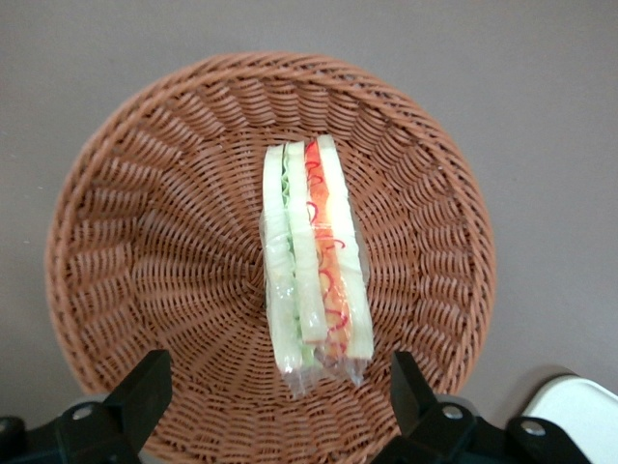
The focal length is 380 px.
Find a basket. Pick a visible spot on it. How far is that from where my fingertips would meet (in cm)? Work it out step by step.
Where the fingertips would meet: pixel (283, 357), depth: about 16.3 cm
Basket: pixel (145, 222), depth: about 28.0 cm
Forward = object depth - fingertip depth = 28.0 - 16.3 = 11.7 cm
Right of the fingertips: about -11.3 cm
Down from the fingertips: about -6.3 cm
Distance = sqrt(forward^2 + right^2 + down^2) = sqrt(11.7^2 + (-11.3)^2 + (-6.3)^2) = 17.4 cm
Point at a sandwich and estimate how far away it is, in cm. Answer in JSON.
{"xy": [314, 260], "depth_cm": 19.3}
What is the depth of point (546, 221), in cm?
30.4
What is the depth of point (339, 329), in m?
0.175
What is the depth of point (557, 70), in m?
0.289
